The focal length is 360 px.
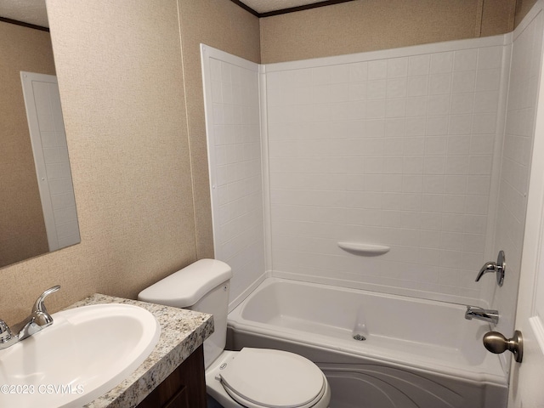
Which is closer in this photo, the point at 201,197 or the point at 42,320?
the point at 42,320

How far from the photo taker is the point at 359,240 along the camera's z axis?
98.6 inches

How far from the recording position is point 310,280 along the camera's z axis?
2.70 meters

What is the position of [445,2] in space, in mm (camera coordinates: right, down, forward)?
(978, -1135, 2033)

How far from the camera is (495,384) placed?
1.58m

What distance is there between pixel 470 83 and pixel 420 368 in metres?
1.57

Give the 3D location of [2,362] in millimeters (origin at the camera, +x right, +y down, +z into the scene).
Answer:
(-688, 404, 922)

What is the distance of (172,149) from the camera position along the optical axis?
1726 mm

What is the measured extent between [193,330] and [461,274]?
6.13 feet

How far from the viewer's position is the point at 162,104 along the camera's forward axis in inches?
64.9

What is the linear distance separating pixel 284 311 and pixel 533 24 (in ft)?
7.22

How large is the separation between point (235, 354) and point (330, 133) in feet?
4.89

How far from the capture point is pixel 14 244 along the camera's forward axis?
110 cm

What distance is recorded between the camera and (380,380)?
1812 millimetres

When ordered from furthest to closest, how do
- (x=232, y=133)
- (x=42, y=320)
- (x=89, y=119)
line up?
(x=232, y=133) > (x=89, y=119) > (x=42, y=320)

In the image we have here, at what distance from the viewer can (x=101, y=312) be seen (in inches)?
45.8

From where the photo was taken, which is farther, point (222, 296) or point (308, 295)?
point (308, 295)

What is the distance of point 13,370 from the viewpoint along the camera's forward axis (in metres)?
0.94

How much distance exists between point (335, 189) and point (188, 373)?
5.48ft

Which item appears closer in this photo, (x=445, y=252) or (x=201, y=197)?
(x=201, y=197)

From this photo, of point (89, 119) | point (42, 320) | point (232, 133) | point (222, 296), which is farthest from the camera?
point (232, 133)

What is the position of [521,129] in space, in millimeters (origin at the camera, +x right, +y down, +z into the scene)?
(1113, -332, 1613)

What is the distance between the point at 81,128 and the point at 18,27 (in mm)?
339
